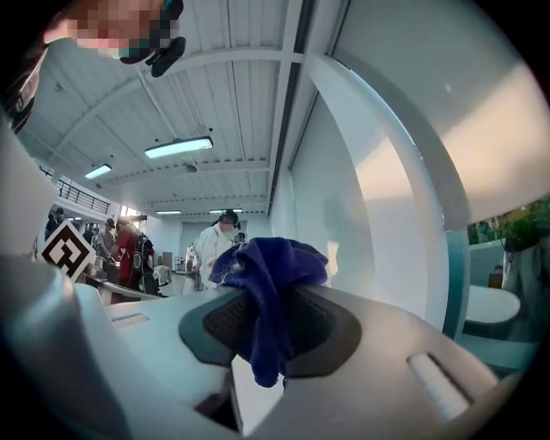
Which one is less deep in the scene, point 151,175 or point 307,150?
point 307,150
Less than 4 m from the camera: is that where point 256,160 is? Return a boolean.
true
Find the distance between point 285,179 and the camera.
2.44 m
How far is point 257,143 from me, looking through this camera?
2.26 m
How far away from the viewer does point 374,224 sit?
0.41 m
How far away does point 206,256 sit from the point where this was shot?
1.16 m
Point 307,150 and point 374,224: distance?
1.54 m
